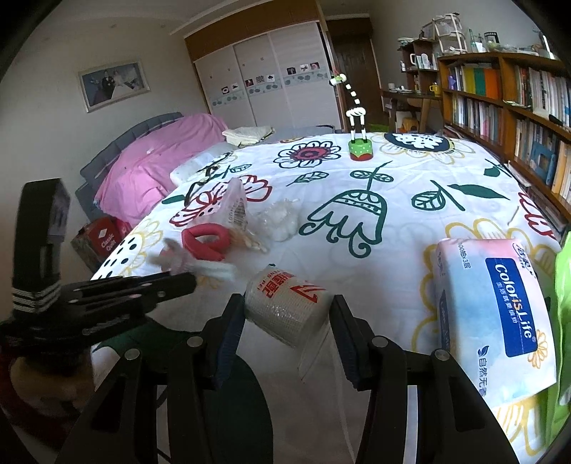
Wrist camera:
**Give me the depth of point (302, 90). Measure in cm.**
Roughly 285.5 centimetres.

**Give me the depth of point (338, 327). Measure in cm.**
Roughly 9.5 centimetres.

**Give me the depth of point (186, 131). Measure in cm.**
Roughly 182.2 centimetres.

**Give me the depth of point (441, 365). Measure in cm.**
Roughly 5.5 centimetres.

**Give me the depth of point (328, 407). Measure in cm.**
Roughly 11.3 centimetres.

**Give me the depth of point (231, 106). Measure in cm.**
Roughly 323.4 centimetres.

